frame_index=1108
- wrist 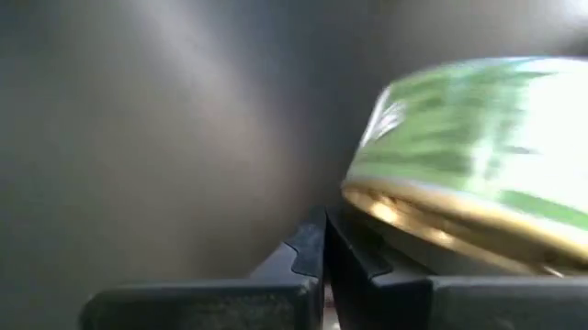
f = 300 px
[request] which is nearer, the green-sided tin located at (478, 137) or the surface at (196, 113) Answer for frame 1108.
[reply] the green-sided tin located at (478, 137)
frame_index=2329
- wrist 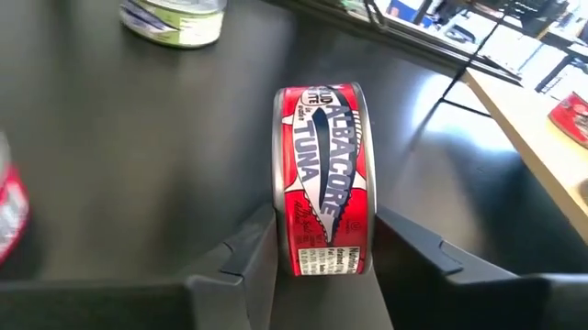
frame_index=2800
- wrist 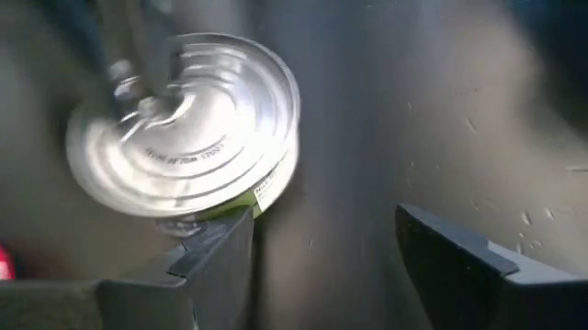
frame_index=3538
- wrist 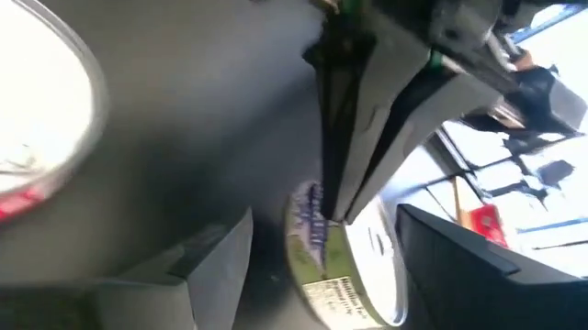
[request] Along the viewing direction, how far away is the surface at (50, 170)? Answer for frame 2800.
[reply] 0.145 m
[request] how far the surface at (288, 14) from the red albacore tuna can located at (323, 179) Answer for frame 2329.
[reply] 0.389 m
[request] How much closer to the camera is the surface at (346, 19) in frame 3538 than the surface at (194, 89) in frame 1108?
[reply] 0.029 m
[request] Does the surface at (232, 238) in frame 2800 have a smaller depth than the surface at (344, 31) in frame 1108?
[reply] yes
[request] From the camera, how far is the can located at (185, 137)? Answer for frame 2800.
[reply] 0.119 m
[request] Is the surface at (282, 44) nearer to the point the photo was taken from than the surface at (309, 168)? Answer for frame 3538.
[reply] no
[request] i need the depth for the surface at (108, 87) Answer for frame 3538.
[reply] 0.153 m
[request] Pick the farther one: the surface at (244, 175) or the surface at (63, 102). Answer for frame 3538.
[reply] the surface at (244, 175)
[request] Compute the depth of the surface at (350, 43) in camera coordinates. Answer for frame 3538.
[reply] 0.117 m
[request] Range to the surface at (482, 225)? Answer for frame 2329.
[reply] 0.232 m
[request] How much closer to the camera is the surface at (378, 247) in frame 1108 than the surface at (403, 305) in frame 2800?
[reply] 0.042 m
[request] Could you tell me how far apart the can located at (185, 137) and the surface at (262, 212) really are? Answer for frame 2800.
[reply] 0.043 m
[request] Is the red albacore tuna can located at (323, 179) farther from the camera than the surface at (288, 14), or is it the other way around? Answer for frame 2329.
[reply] the surface at (288, 14)
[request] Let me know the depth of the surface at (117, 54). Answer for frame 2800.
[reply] 0.114 m
